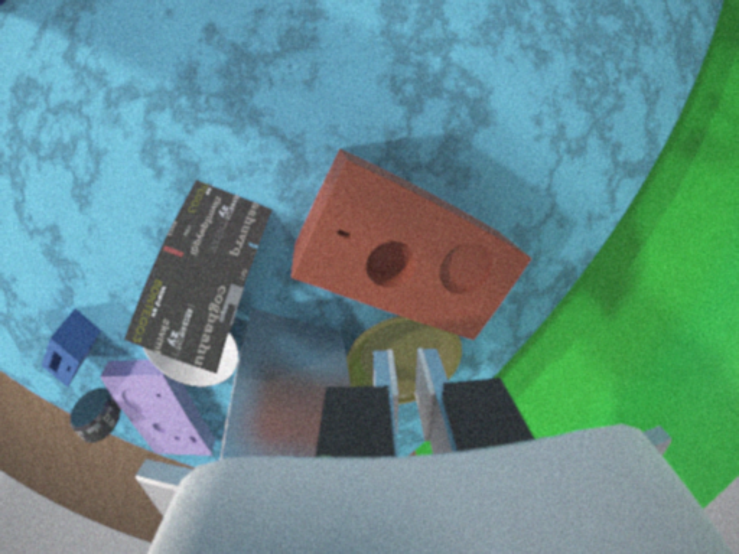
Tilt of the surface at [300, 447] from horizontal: 90 degrees
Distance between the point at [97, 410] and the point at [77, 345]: 11.5 centimeters
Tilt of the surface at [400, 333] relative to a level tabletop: 0 degrees
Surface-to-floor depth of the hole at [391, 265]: 2.2 centimeters
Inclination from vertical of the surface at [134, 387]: 84 degrees
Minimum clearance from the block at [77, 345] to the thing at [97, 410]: 5.7 centimeters
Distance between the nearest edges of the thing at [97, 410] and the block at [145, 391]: 0.9 centimeters
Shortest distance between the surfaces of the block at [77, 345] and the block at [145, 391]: 3.0 centimeters
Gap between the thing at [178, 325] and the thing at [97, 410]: 24.0 centimeters
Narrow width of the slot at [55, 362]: 1.4 centimeters
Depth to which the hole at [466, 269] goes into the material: 0.7 centimeters
